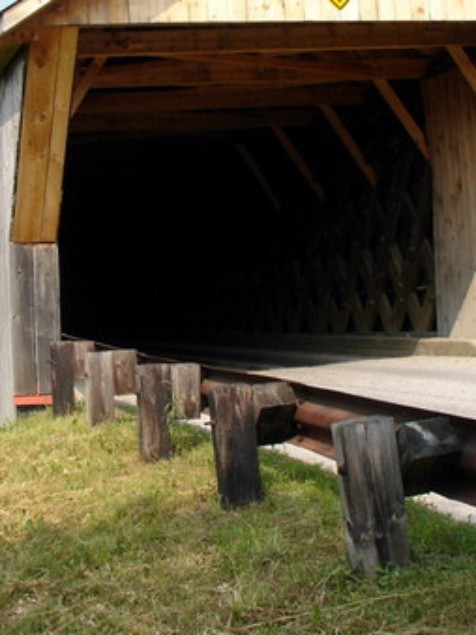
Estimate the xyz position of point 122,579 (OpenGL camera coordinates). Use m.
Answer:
(-0.40, -0.89, -3.95)

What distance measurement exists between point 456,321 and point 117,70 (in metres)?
3.91

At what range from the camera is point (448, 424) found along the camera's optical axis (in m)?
3.22

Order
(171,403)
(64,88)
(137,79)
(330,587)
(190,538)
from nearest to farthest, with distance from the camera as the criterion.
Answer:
(330,587)
(190,538)
(171,403)
(64,88)
(137,79)

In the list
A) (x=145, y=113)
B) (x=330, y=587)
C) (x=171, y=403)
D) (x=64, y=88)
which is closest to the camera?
(x=330, y=587)

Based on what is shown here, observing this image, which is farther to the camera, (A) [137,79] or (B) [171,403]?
(A) [137,79]

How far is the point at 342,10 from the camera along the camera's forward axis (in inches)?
335

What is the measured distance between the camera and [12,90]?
27.8 feet

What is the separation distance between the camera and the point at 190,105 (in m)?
11.9

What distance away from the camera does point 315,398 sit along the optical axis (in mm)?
4237

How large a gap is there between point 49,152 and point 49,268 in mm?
976

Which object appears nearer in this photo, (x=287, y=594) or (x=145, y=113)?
(x=287, y=594)

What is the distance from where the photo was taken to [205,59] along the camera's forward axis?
10.6 metres

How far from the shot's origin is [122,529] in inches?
179

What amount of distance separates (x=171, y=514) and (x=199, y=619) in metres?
1.20

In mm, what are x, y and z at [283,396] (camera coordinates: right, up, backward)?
(171, -293, -4315)

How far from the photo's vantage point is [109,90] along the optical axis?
40.4 ft

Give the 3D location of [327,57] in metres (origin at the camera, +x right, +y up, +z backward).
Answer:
(0.89, 2.59, -11.16)

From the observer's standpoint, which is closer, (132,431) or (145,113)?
(132,431)

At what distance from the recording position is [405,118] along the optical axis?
10.9 metres

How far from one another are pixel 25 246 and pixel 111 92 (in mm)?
4000

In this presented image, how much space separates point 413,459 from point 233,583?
84cm

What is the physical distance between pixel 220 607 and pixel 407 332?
28.5ft
